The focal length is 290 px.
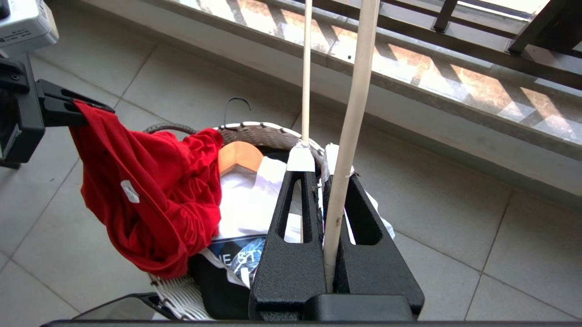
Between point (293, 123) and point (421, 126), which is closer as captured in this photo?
point (421, 126)

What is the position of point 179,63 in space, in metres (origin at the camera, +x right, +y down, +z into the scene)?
(-0.376, -0.329, 0.987)

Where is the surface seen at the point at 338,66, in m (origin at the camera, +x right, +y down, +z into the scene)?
(0.094, -0.197, 0.612)

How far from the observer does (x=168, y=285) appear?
48.0 cm

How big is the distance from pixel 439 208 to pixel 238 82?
677 mm

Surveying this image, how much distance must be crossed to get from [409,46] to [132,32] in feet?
3.166

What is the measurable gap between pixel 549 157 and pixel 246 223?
0.561m

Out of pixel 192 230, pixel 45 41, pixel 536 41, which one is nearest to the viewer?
pixel 45 41

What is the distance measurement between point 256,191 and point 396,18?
0.400 meters

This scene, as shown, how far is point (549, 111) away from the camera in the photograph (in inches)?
19.63

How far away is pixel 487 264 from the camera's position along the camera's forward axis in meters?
0.686

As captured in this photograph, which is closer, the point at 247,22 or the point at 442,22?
the point at 442,22

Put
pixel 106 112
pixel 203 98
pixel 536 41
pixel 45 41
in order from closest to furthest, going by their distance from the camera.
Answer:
pixel 45 41, pixel 106 112, pixel 536 41, pixel 203 98

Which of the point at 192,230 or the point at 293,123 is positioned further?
the point at 293,123

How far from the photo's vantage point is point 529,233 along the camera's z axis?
688mm

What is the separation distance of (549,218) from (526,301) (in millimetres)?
200

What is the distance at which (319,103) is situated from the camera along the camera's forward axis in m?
0.852

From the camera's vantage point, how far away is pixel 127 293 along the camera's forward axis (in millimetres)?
800

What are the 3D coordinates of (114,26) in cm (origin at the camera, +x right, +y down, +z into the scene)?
(-64.9, -49.5, 107.6)

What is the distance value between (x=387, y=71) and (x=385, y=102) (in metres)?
0.099

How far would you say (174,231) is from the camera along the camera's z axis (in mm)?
387

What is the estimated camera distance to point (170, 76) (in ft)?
3.213

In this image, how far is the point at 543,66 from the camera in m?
0.472
